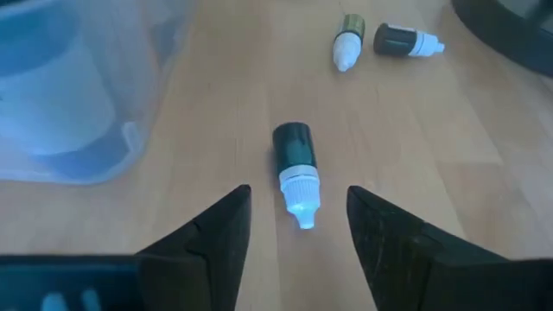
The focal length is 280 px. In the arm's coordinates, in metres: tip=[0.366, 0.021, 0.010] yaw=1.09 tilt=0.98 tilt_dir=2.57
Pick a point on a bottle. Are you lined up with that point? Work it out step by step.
Bottle: at (296, 162)
Where the gripper would land, going straight down: (297, 214)
Error right in the image ≈ -0.001 m
Error up in the image ≈ 0.021 m
Image right, in the arm's axes = (cos(yaw), sin(yaw)) = (cos(1.09), sin(1.09)) = (0.462, 0.887)
Image up, in the arm's axes = (-sin(yaw), cos(yaw)) = (-0.887, 0.462)
Move = error right · image right + error up · image up = -0.001 · (0.462, 0.887) + 0.021 · (-0.887, 0.462) = (-0.019, 0.009) m
New position = tip + move = (0.366, 0.021) + (-0.019, 0.009) = (0.347, 0.030) m
Distance to move = √((-0.019)² + 0.009²) = 0.021 m
Lined up (within 0.02 m)? 0.021 ≥ 0.02, so no
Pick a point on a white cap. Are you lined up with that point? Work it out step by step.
White cap: at (346, 52)
Where the gripper would land, going straight down: (297, 214)
Error right in the image ≈ 0.034 m
Error up in the image ≈ 0.107 m
Image right, in the arm's axes = (cos(yaw), sin(yaw)) = (cos(1.09), sin(1.09)) = (0.462, 0.887)
Image up, in the arm's axes = (-sin(yaw), cos(yaw)) = (-0.887, 0.462)
Move = error right · image right + error up · image up = 0.034 · (0.462, 0.887) + 0.107 · (-0.887, 0.462) = (-0.079, 0.080) m
New position = tip + move = (0.366, 0.021) + (-0.079, 0.080) = (0.287, 0.101) m
Distance to move = √((-0.079)² + 0.080²) = 0.112 m
Lined up (within 0.02 m)? 0.112 ≥ 0.02, so no
